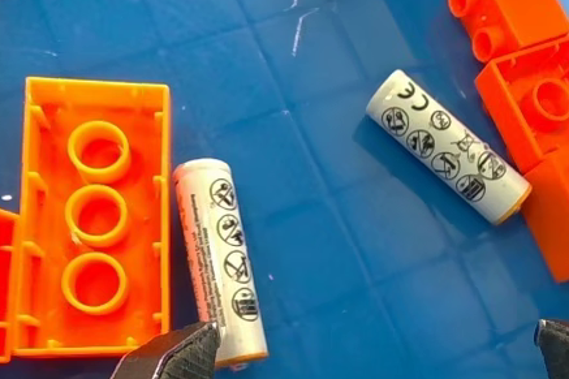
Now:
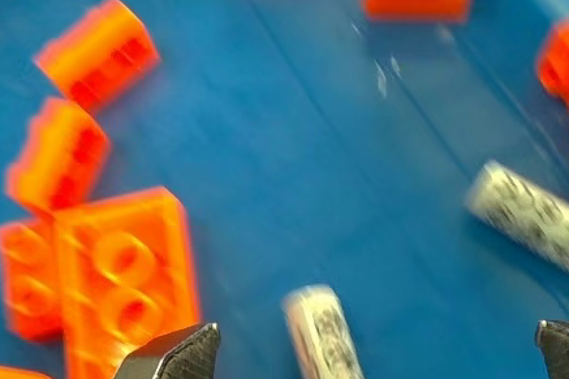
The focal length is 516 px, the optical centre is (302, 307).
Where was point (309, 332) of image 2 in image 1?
[203, 201]
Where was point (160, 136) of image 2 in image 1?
out of view
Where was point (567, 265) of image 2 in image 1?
[449, 178]
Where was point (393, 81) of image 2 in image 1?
out of view
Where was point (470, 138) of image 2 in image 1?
[376, 48]
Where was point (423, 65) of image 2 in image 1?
out of view
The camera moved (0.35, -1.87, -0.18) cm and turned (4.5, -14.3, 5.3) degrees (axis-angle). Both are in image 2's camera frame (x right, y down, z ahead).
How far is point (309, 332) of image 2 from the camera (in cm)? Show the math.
Match in image 1: (203, 201)
Lens distortion: small
Without the rotation = (203, 201) rotated by (-4.5, 14.3, -5.3) degrees = (326, 248)
Shift in y = 248 - 332 = -84 px
Pixels from centre = 248 - 307 = -59 px
Depth = (focal length * move down - pixels from centre * move ahead) / shift = (516 * (-1.87) - (-59) * (-0.18)) / (-84) = (-964.92 - 10.62) / (-84) = -975.54 / (-84) = 11.6 cm
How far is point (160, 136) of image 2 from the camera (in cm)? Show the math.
Match in image 1: out of view, so can't triangulate
Estimated depth ~ 15.0 cm
